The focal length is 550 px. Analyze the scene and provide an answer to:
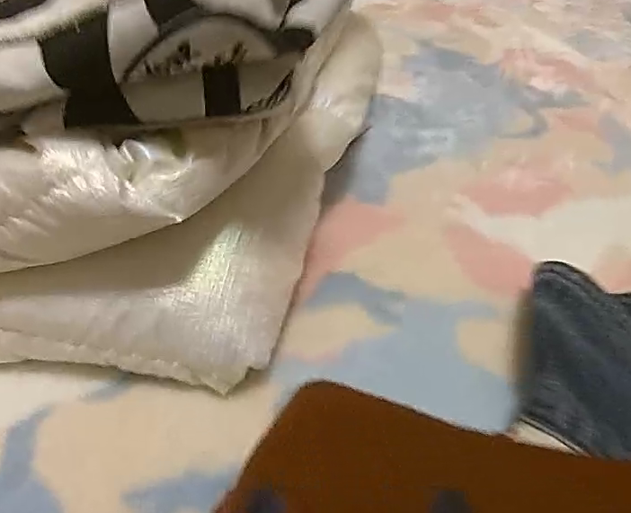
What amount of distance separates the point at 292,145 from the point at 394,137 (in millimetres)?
118

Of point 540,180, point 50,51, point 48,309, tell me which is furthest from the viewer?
point 540,180

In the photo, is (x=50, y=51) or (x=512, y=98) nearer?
(x=50, y=51)

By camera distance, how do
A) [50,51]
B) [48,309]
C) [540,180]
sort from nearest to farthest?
[50,51]
[48,309]
[540,180]

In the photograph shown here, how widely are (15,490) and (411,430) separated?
146 millimetres

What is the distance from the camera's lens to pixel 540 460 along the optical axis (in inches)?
6.15

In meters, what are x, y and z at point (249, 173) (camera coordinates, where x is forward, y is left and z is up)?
(0.221, 0.027, 0.034)

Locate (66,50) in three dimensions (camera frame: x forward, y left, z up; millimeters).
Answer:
(139, 70, 61)

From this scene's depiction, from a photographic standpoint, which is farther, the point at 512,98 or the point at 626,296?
the point at 512,98

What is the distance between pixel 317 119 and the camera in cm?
25.6

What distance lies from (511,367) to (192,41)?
17.0 centimetres

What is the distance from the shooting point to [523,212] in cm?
29.0

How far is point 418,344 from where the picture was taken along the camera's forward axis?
0.725 feet

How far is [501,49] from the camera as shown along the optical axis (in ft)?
1.537

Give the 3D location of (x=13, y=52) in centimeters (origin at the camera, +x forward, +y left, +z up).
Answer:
(14.0, 9.0, 6.4)

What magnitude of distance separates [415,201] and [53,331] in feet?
0.622

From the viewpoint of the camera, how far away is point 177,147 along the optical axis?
17.7cm

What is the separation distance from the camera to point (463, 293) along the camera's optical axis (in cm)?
24.3

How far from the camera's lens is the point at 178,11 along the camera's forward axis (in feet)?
0.445

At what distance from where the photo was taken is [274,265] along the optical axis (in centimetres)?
22.1

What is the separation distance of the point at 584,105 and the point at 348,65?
0.227 m

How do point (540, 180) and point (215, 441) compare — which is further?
point (540, 180)

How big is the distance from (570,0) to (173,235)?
69.8cm
